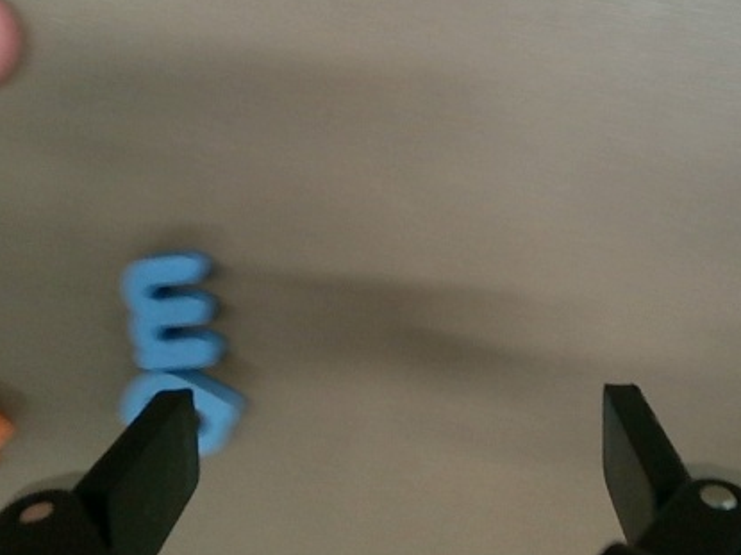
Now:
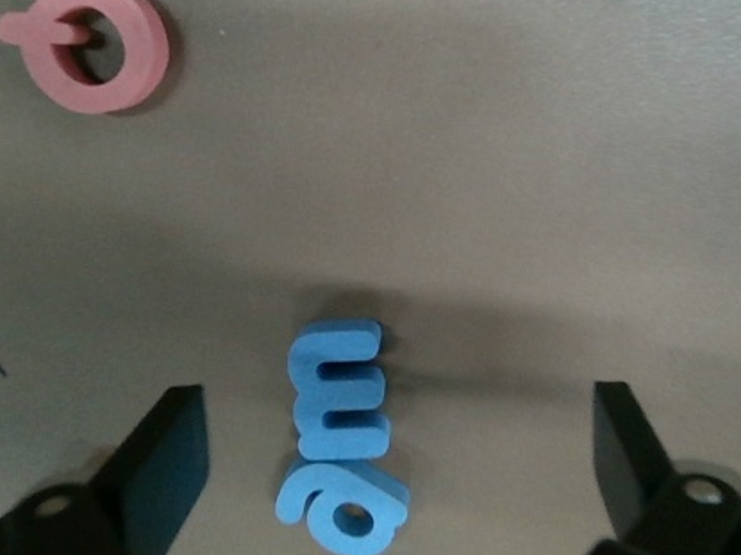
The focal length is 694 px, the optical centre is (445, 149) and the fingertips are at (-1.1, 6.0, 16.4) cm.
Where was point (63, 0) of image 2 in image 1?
out of view
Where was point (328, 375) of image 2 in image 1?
[158, 296]
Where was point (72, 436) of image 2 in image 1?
out of view
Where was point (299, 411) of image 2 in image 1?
[134, 328]
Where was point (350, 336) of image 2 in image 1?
[177, 263]
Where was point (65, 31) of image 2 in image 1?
out of view
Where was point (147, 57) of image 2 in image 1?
out of view
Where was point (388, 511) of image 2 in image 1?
[221, 414]
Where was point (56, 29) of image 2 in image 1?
out of view
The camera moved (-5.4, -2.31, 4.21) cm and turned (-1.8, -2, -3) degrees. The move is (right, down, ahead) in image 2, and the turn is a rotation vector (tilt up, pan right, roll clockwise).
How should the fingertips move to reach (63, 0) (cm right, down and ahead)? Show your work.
In image 1: out of view, so can't triangulate
Estimated depth: about 16.4 cm
Right of the camera = (x - centre x) * depth / focal length = (63 - 445) * 16.4 / 694 = -9.0 cm
Down from the camera = (y - centre y) * depth / focal length = (0 - 149) * 16.4 / 694 = -3.5 cm
Offset = (right, down, depth) - fingertips = (-9.0, -3.5, 16.4) - (-1.1, 6.0, 16.4) = (-7.9, -9.5, 0.0) cm
If I closed now, would that point be between the fingertips? no
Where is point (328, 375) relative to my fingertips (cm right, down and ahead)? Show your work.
In image 1: (158, 296)
Lens distortion: small
Corrected for the turn = (158, 296) rotated by (1.8, 2, 3) degrees = (181, 257)
Parallax in x = 181 - 328 = -147 px
Pixels from centre = 181 - 445 = -264 px
Depth = (focal length * move right - pixels from centre * move ahead) / parallax = (694 * (-5.4) - (-264) * 4.21) / (-147) = (-3747.6 - (-1111.44)) / (-147) = -2636.16 / (-147) = 17.9 cm
Right of the camera = (x - centre x) * depth / focal length = (328 - 445) * 17.9 / 694 = -3.0 cm
Down from the camera = (y - centre y) * depth / focal length = (375 - 149) * 17.9 / 694 = 5.8 cm
Offset = (right, down, depth) - fingertips = (-3.0, 5.8, 17.9) - (-1.1, 6.0, 16.4) = (-1.9, -0.2, 1.5) cm
If I closed now, would that point be between the fingertips? no
